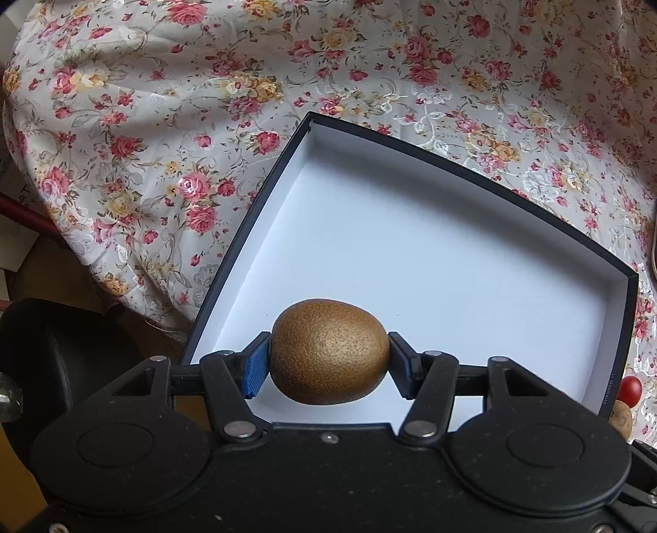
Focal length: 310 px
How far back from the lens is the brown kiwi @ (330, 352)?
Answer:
118 millimeters
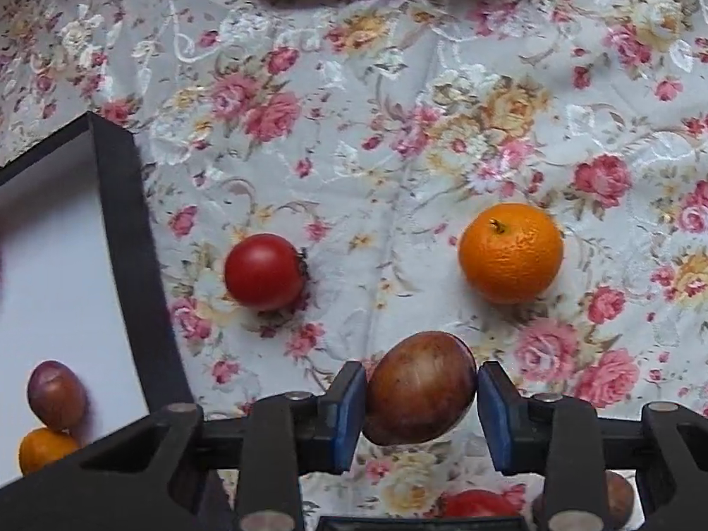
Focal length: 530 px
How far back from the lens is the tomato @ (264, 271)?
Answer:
209 millimeters
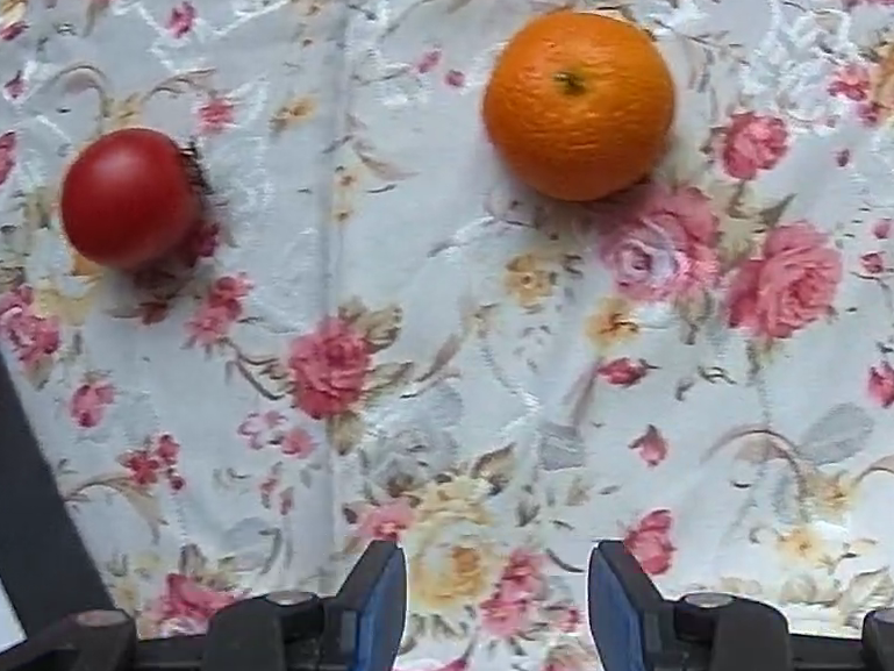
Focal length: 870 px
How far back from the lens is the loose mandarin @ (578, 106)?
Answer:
164 millimeters
